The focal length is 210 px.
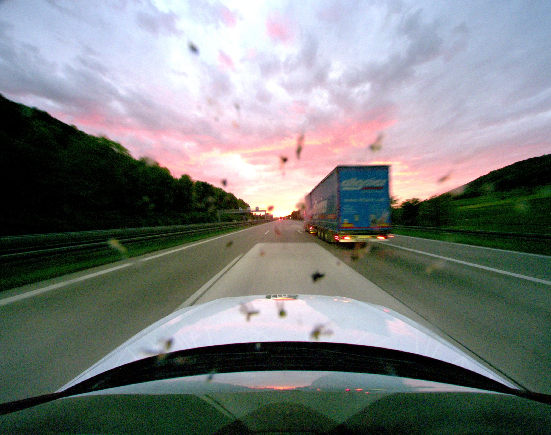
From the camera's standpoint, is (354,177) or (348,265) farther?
(354,177)

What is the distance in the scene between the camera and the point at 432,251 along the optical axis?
28.6 ft

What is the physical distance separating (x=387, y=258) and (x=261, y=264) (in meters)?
4.54

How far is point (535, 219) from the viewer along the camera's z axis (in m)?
77.4

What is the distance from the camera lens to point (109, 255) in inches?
328

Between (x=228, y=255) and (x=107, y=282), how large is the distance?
397 cm

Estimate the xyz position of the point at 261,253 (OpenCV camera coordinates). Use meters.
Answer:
(-0.74, 1.57, 8.71)

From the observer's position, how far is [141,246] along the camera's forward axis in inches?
409

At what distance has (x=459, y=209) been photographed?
53.7m

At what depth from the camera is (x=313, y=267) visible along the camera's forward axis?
6.22 meters

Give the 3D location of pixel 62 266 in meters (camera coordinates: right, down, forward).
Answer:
(-6.55, 1.49, 6.22)

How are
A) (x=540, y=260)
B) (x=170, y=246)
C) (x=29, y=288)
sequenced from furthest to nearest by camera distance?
(x=170, y=246), (x=540, y=260), (x=29, y=288)

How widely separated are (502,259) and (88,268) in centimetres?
1354

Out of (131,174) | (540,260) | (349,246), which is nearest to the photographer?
(540,260)

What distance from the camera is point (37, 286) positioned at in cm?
477

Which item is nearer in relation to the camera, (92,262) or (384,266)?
(384,266)

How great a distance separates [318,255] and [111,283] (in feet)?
21.1

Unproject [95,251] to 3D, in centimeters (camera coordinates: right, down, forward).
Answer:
(-719, 136, 808)

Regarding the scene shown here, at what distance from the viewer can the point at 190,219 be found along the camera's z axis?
2844 inches

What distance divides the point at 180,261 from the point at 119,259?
2722 mm

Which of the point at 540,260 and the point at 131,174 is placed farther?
the point at 131,174

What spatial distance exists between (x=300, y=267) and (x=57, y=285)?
602 centimetres

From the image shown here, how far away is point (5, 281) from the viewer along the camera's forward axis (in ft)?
16.1
